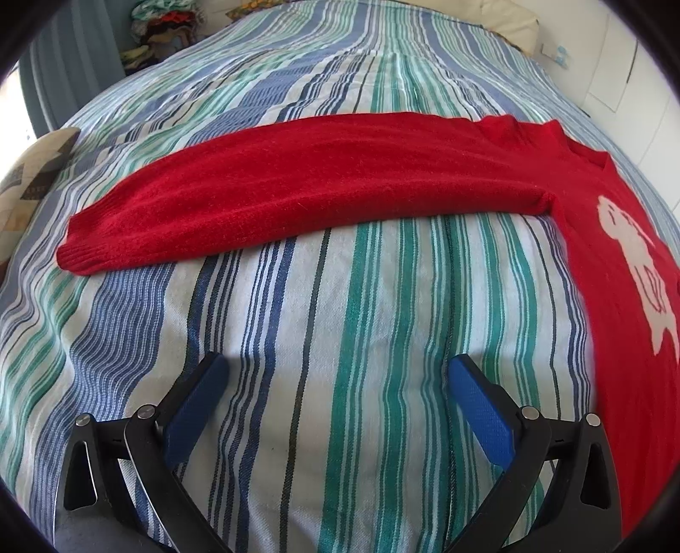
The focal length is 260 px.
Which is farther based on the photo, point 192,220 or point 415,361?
point 192,220

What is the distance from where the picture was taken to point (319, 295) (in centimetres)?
9.9

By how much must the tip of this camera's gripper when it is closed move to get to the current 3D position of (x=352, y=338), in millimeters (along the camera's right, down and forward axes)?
(6, -15, -39)

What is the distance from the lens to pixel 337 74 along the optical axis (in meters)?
0.245

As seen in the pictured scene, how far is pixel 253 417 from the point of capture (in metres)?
0.077

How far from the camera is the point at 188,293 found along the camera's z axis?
0.098m

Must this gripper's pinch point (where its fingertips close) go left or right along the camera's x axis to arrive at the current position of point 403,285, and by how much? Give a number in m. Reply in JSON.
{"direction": "right", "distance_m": 0.027}

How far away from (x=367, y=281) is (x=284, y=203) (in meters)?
0.050

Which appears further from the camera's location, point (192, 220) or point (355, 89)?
point (355, 89)

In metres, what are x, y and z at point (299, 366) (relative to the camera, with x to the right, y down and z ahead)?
(-0.012, 0.028, 0.086)

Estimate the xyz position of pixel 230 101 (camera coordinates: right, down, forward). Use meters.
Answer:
(-0.108, -0.188, 0.210)

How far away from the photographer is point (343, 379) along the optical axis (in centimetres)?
8.4

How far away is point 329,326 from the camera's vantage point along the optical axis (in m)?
0.093

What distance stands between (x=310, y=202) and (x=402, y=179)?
4.9cm

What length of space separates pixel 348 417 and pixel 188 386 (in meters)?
0.053

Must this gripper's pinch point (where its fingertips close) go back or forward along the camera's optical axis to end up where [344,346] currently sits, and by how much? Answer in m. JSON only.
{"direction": "back", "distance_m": 0.041}

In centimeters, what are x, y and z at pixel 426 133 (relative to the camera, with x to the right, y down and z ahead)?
(6.7, -11.0, 16.5)

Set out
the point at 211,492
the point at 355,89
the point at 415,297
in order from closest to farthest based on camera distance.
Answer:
the point at 211,492, the point at 415,297, the point at 355,89

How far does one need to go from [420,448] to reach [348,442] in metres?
0.024

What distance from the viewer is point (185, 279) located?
0.331ft

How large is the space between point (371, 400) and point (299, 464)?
0.107 feet

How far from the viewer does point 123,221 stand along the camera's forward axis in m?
0.112

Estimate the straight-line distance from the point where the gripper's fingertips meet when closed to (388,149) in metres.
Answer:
0.120

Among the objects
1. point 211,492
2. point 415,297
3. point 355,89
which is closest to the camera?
point 211,492

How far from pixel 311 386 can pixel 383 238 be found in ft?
0.224

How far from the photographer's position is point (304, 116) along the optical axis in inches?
6.76

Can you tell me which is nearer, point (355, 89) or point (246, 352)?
point (246, 352)
